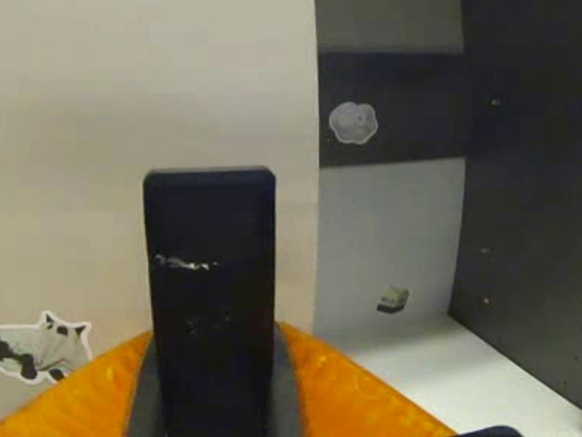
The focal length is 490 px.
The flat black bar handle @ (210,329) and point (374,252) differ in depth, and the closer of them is the flat black bar handle @ (210,329).
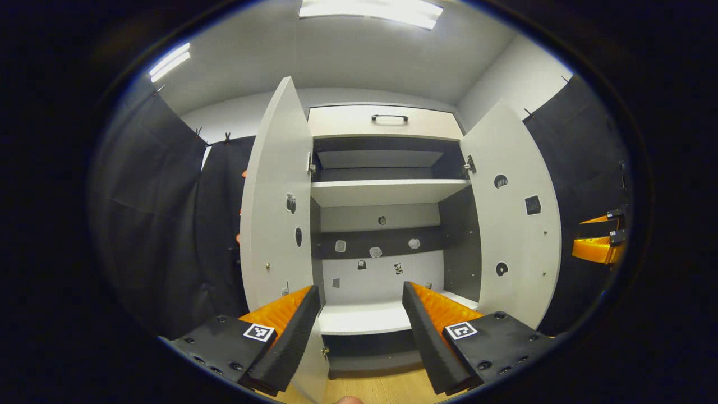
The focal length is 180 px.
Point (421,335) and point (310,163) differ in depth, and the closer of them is point (421,335).
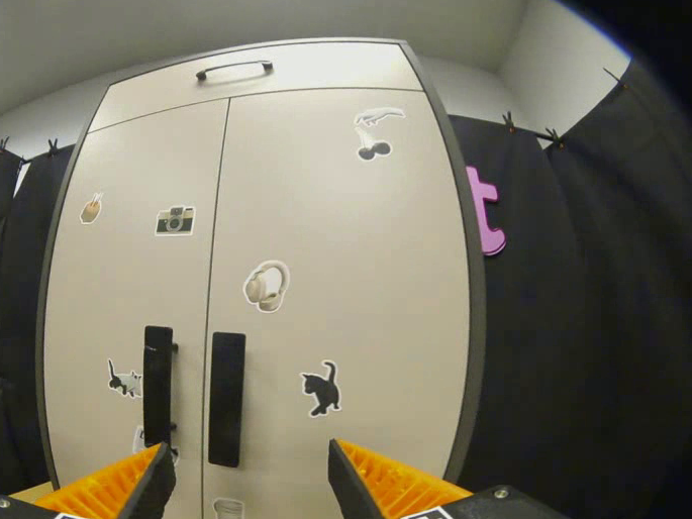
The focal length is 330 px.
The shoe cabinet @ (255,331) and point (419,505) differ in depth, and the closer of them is point (419,505).
